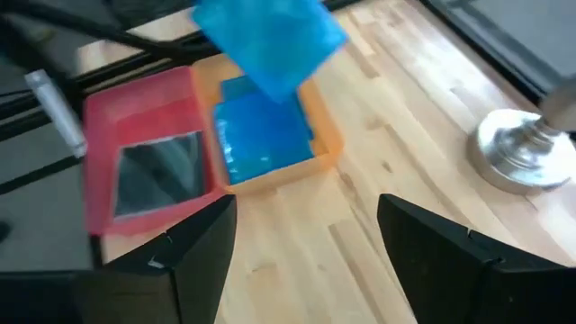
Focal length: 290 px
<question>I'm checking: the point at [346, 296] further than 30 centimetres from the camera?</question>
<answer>Yes.</answer>
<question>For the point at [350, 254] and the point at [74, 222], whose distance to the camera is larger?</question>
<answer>The point at [74, 222].</answer>
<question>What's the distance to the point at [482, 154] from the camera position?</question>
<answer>42 centimetres.</answer>
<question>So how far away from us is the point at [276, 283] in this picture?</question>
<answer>40 centimetres.</answer>
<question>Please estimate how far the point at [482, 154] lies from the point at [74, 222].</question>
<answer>163 centimetres.</answer>
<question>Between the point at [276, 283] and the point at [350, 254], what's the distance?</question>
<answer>11 centimetres.</answer>
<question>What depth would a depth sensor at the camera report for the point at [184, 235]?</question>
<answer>7 centimetres.</answer>
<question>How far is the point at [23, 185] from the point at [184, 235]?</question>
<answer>195 centimetres.</answer>
